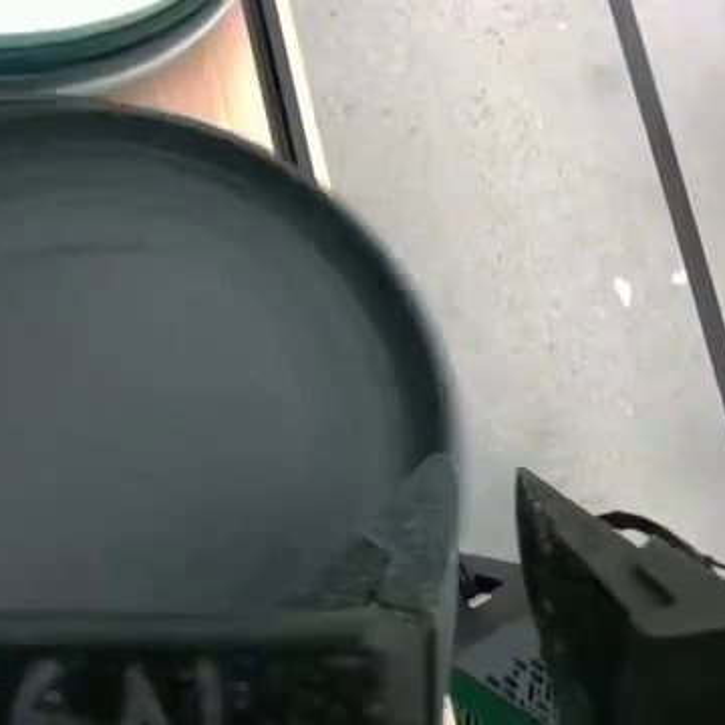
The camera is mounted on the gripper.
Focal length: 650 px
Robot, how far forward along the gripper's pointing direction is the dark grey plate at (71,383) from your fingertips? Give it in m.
Roughly 0.093 m
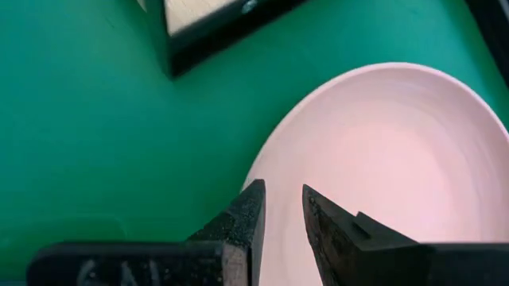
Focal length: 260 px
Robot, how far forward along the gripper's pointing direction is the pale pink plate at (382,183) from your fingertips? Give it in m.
Roughly 0.031 m
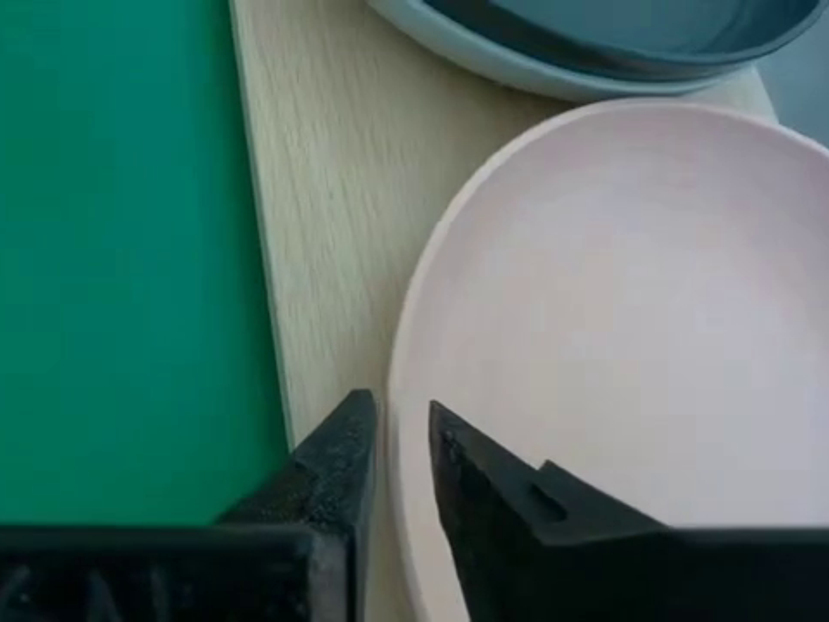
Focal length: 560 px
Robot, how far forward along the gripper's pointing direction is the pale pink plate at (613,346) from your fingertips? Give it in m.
Roughly 0.053 m
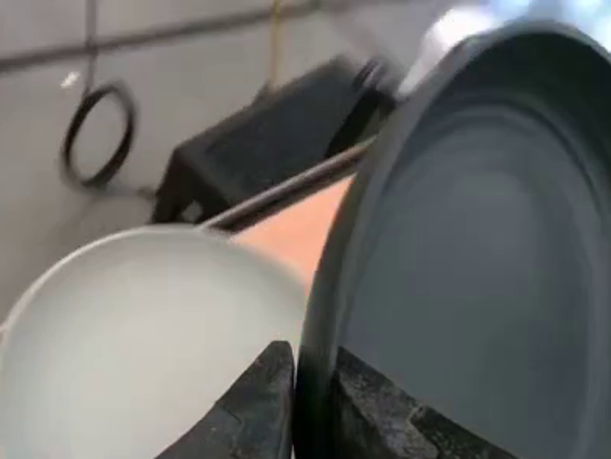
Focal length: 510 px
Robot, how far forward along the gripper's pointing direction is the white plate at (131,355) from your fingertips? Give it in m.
Roughly 0.154 m
